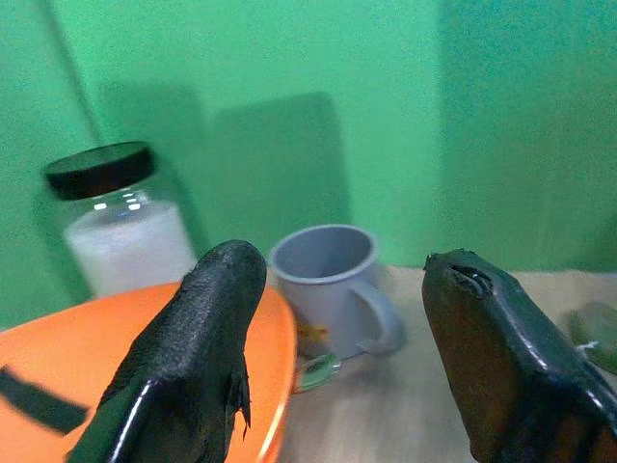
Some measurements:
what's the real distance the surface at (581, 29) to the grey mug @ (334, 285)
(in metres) 0.245 m
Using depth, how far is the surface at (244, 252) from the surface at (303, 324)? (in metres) 0.194 m
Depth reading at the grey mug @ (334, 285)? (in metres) 0.256 m
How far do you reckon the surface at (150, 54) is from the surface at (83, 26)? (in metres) 0.075 m
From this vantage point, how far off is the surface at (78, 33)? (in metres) 0.380 m
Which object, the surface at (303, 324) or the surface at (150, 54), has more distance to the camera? the surface at (150, 54)
